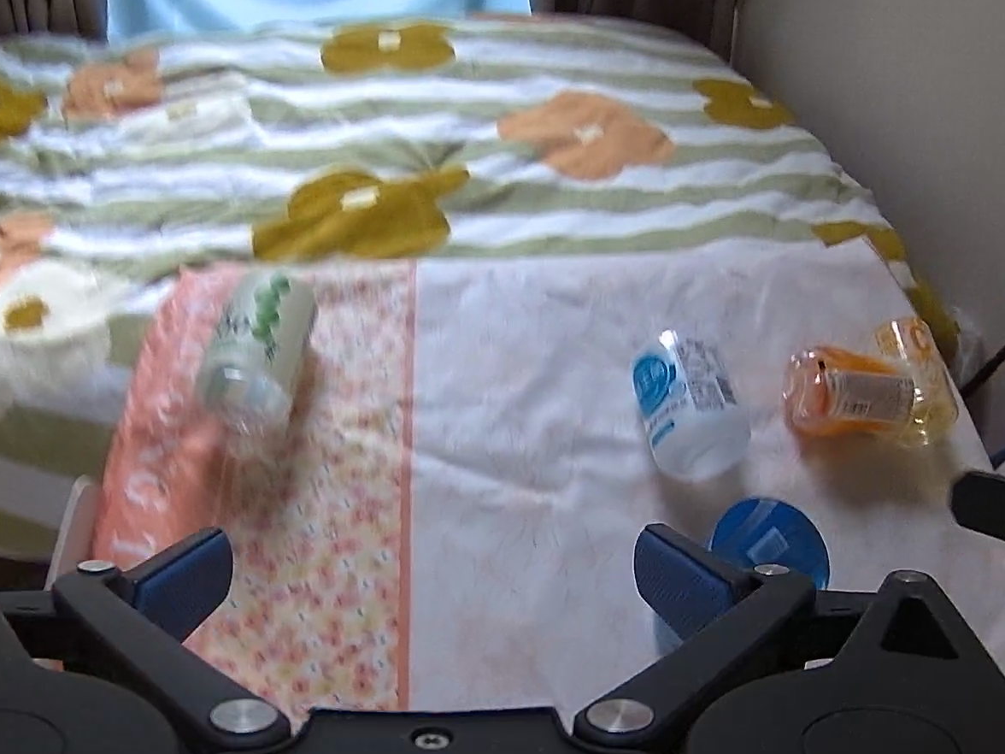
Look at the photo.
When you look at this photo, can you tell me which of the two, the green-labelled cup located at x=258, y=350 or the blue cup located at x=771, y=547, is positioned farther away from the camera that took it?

the green-labelled cup

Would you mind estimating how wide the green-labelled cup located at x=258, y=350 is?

57 millimetres

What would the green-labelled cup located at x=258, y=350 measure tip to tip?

103 millimetres

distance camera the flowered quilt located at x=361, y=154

916 millimetres

